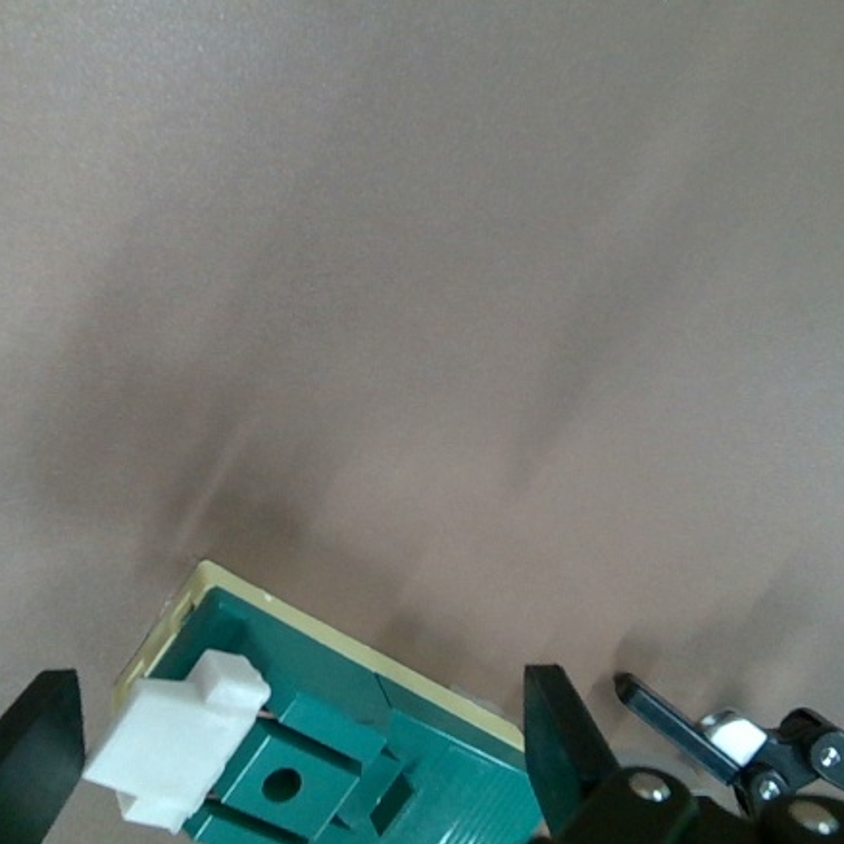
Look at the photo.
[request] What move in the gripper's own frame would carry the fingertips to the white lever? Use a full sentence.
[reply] Getting the fingertips onto the white lever requires moving 25 millimeters left, 9 millimeters down and 14 millimeters back.
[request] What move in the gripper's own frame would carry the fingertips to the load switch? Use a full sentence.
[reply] Getting the fingertips onto the load switch requires moving 2 millimeters right, 17 millimeters down and 4 millimeters back.
